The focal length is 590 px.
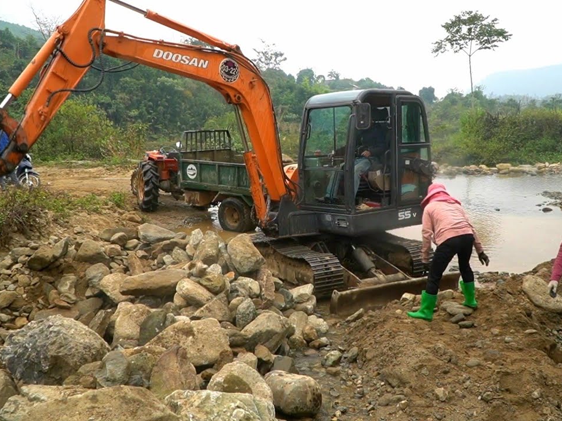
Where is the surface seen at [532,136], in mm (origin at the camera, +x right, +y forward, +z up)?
(9999, 23366, 2945)

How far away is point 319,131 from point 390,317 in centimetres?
276

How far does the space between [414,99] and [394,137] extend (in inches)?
25.1

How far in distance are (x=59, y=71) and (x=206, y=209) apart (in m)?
6.69

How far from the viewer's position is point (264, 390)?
12.8 ft

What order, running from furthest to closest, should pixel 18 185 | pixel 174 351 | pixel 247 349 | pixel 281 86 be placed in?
pixel 281 86, pixel 18 185, pixel 247 349, pixel 174 351

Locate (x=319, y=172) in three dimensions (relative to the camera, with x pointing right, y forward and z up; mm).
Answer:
(484, 7307, 476)

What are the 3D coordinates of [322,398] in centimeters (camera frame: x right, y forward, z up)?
(31, 439, -140)

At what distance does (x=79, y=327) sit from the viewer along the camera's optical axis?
13.7ft

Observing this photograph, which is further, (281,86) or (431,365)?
(281,86)

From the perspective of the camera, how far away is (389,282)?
651 cm

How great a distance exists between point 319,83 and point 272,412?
44.7 metres

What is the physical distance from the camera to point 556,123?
23409 mm

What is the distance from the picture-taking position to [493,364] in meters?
4.43

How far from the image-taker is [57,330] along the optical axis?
13.3ft

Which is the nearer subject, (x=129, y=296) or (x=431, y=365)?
(x=431, y=365)

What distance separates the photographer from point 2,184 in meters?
8.70

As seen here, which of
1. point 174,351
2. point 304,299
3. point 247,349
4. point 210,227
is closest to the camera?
point 174,351

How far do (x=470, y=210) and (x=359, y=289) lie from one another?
7881mm

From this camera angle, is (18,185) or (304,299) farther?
(18,185)

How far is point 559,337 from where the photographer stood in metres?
5.49

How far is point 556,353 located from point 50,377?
406cm

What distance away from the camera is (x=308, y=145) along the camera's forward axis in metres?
7.42
